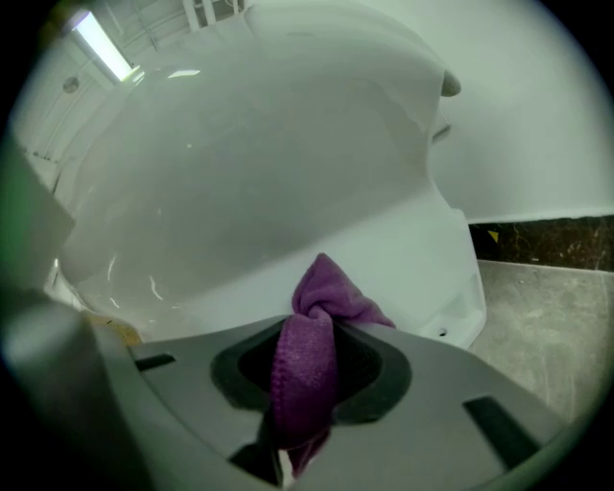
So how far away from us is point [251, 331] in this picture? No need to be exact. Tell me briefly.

Seen from the camera, point [251, 331] lies at a depth of 3 inches.

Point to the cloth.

[309, 355]

